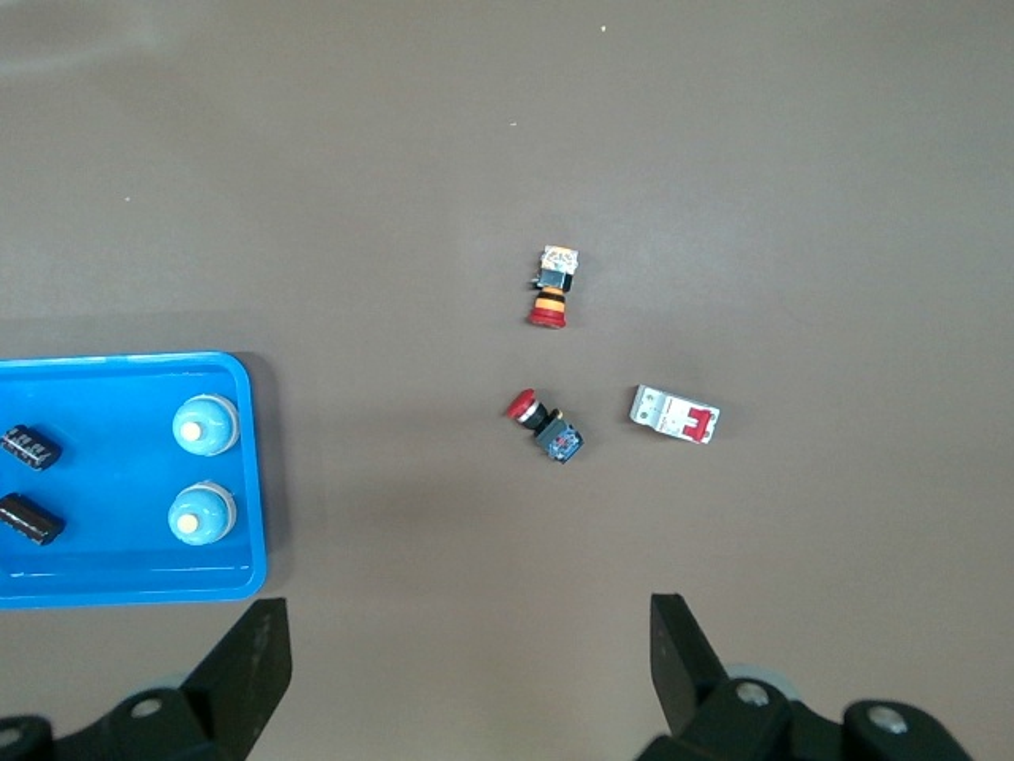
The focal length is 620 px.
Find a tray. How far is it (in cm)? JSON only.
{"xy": [127, 590], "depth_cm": 65.2}
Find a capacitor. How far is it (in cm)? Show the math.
Location: (29, 446)
Opposite edges: (9, 429), (53, 463)
Size in pixels = √((53 - 9)² + (463 - 429)²) = 56 px
Physical size ≈ 5.5 cm
Distance = focal length × physical size / size in pixels = 620 × 5.5 / 56 = 60.9 cm
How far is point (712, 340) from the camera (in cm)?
63.4
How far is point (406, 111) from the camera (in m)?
0.62
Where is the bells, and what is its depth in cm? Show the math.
Location: (205, 420)
Opposite edges: (206, 395), (206, 455)
Size in pixels = 455 - 395 = 60 px
Physical size ≈ 6.3 cm
Distance = focal length × physical size / size in pixels = 620 × 6.3 / 60 = 65.1 cm
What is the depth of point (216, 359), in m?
0.61
